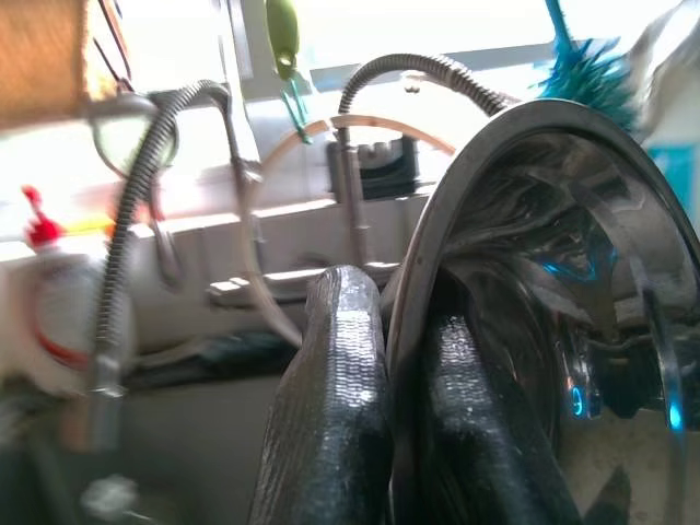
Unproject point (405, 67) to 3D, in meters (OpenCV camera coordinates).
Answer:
(0.036, -0.137, 0.302)

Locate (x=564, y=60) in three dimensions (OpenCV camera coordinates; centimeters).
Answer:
(12.4, -11.9, 25.2)

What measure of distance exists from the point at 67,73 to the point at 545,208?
1.289 feet

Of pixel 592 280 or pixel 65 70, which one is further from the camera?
pixel 65 70

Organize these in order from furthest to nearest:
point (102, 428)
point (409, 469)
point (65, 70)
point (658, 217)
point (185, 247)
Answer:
point (185, 247) → point (65, 70) → point (102, 428) → point (658, 217) → point (409, 469)

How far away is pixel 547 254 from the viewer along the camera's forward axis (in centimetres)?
15.0

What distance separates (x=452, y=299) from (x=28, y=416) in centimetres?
46.3

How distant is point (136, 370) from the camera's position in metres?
0.407

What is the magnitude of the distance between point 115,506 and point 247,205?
280mm

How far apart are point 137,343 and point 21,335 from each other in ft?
0.324

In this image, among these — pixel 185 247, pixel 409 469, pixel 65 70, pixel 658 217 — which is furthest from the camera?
pixel 185 247

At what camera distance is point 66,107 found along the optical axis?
36.1 centimetres

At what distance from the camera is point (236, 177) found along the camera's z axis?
0.377 meters

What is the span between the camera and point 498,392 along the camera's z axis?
0.060 meters

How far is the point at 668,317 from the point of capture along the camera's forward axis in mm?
148

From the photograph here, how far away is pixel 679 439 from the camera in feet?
0.467

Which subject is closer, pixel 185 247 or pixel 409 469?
pixel 409 469

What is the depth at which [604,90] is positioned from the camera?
9.69 inches

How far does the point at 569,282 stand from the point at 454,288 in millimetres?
97

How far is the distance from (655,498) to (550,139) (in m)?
0.122

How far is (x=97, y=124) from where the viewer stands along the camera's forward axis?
1.193 ft

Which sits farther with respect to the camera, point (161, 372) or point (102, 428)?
point (161, 372)

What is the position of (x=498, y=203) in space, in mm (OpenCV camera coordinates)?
(44, -18, 131)
